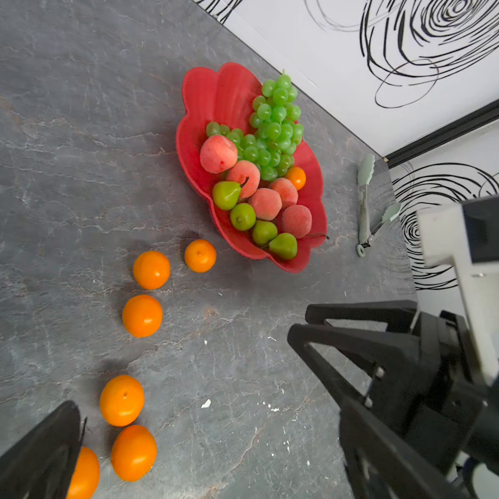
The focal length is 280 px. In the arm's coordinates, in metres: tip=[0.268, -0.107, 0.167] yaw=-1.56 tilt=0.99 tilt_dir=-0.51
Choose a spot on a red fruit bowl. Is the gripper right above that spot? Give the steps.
Red fruit bowl: pixel (220, 94)
Going straight down, the gripper lands at: (86, 382)
Error right in the picture ≈ 0.110 m
Error up in the picture ≈ 0.315 m
Picture right, in the arm's axes = (cos(yaw), sin(yaw)) = (cos(-1.56), sin(-1.56)) = (0.011, -1.000)
Picture up, in the arm's axes = (-sin(yaw), cos(yaw)) = (1.000, 0.011)
Move = error right * picture right + error up * picture up = 0.110 * (0.011, -1.000) + 0.315 * (1.000, 0.011) = (0.316, -0.107) m
Goal = tip + move = (0.268, -0.107) + (0.316, -0.107) = (0.584, -0.214) m
Length of the move = sqrt(0.316^2 + (-0.107)^2) = 0.334 m
Lined up (within 0.02 m)? 0.334 >= 0.02, so no
